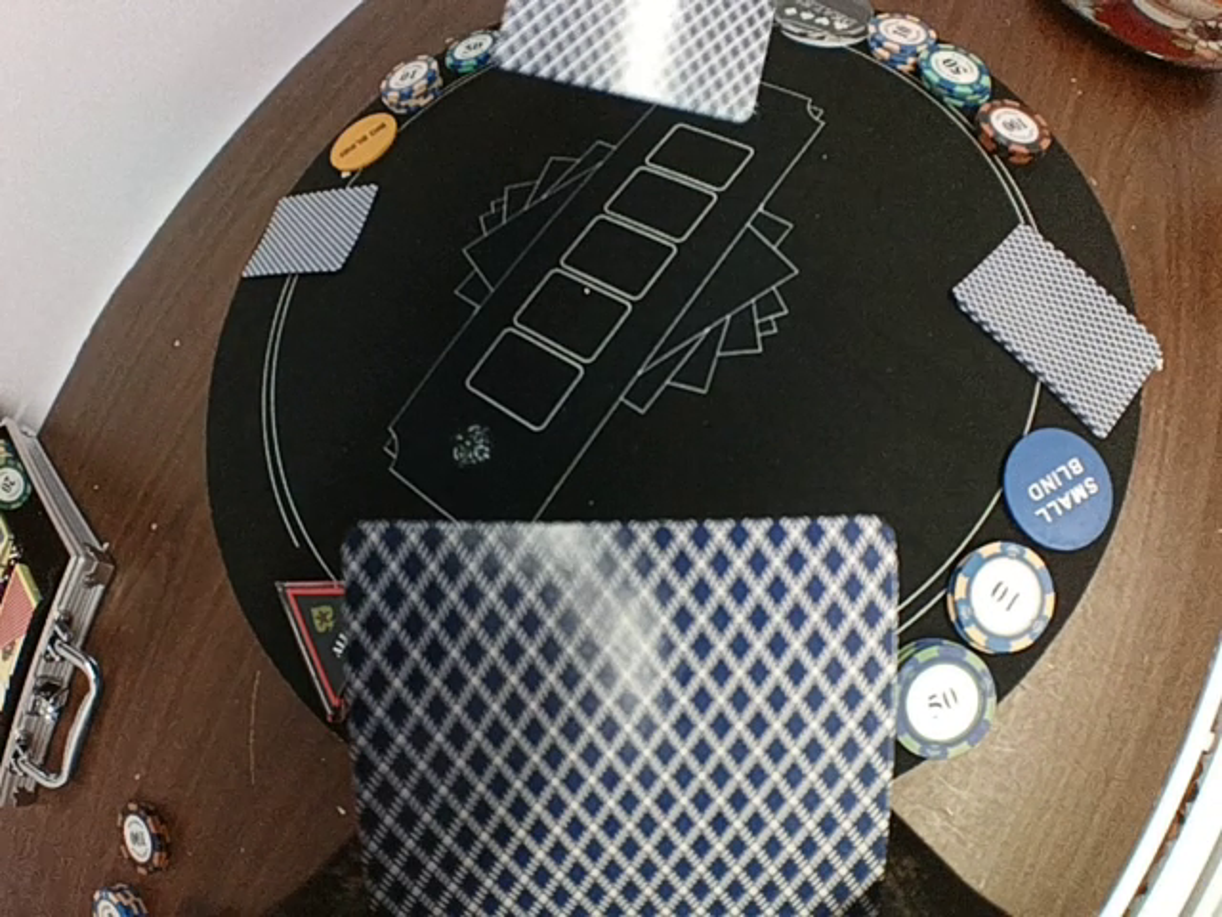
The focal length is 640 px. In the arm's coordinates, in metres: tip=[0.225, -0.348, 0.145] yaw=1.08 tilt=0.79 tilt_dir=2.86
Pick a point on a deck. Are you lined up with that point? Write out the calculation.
Deck: pixel (621, 709)
Where the gripper would land if it went straight down: (634, 810)
Offset right in the picture ≈ 0.007 m, after correcting for the viewing angle (in raw pixels, the point is left of the landing spot)
Offset up in the picture ≈ 0.017 m
Picture right, in the arm's axes = (cos(yaw), sin(yaw)) = (cos(1.08), sin(1.08)) = (0.471, 0.882)
Picture up, in the arm's axes = (-sin(yaw), cos(yaw)) = (-0.882, 0.471)
Move = offset right * picture right + offset up * picture up = 0.007 * (0.471, 0.882) + 0.017 * (-0.882, 0.471) = (-0.012, 0.014) m
New position = tip + move = (0.225, -0.348) + (-0.012, 0.014) = (0.213, -0.334) m
Distance to move = sqrt((-0.012)^2 + 0.014^2) = 0.018 m
Lined up (within 0.02 m)? 0.018 < 0.02, so yes
